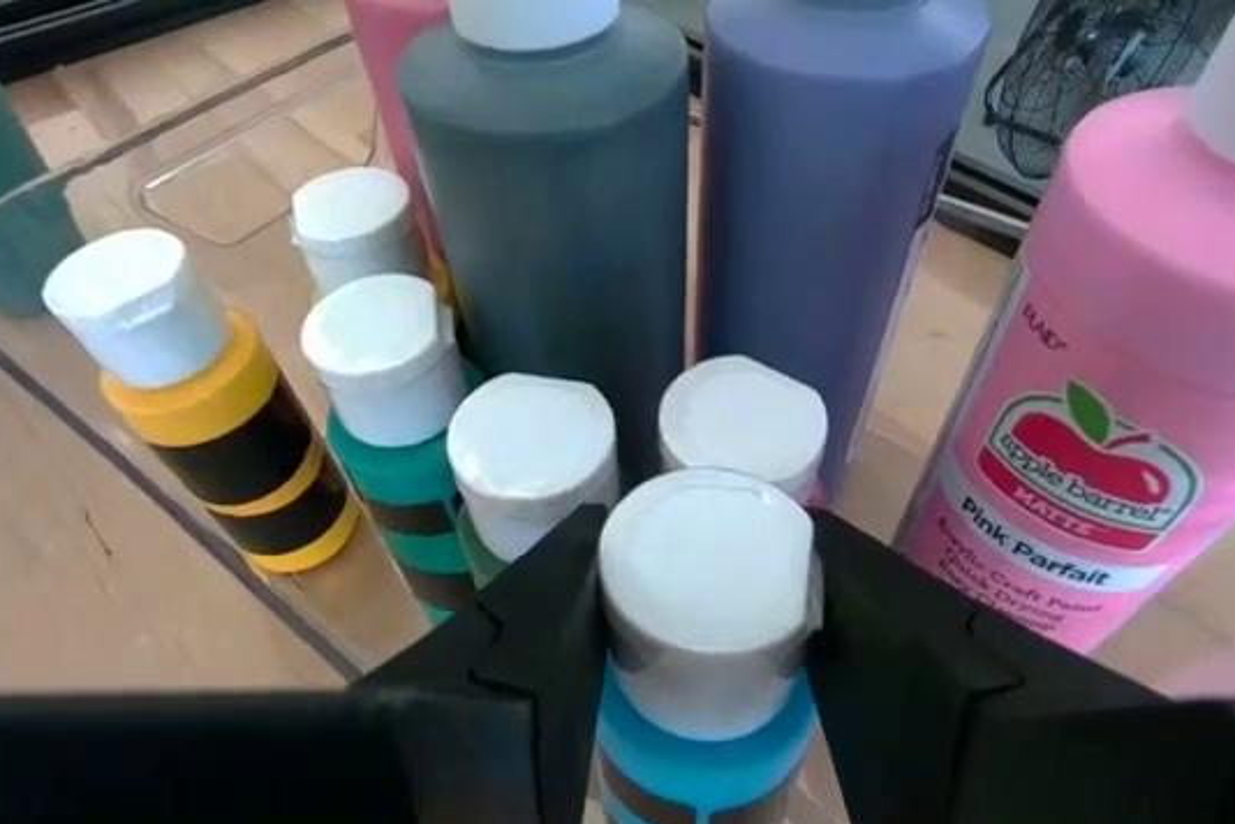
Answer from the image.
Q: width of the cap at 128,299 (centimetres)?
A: 2.5 centimetres.
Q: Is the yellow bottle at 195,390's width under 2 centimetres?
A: No.
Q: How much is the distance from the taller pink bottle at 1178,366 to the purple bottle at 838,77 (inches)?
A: 2.6 inches.
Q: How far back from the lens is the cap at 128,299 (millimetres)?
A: 144 millimetres.
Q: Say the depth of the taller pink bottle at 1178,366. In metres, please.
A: 0.096 metres.
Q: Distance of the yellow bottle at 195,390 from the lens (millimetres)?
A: 160 millimetres.
